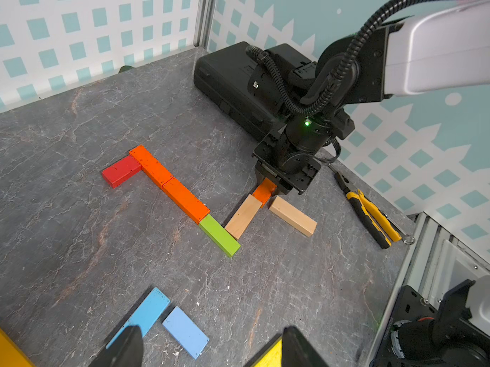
i need the depth for the light-blue block
[1] 16.9 centimeters
[2] 30.9 centimeters
Answer:
2
Lateral offset, tool tip to the light-blue block?
[1] left by 3.2 centimeters
[2] right by 3.2 centimeters
Answer:
1
